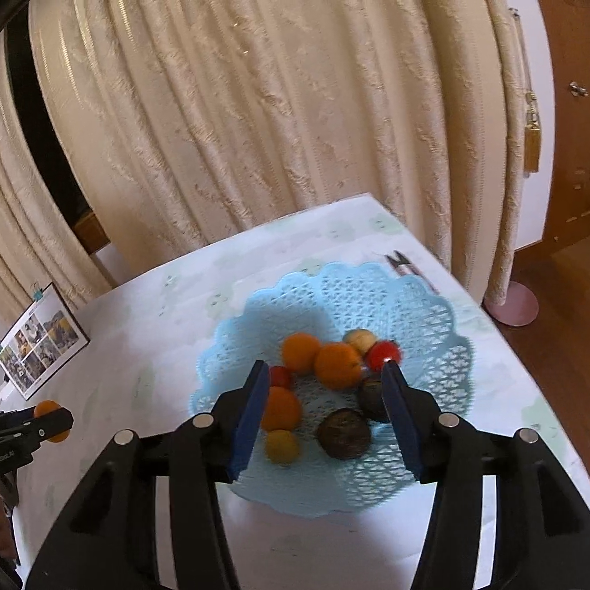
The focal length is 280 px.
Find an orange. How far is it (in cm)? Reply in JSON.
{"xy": [299, 349], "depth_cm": 23.6}
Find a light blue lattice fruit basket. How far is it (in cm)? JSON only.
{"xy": [345, 297], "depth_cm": 26.8}
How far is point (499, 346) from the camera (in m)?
0.217
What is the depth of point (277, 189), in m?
0.679
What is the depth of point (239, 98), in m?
0.501
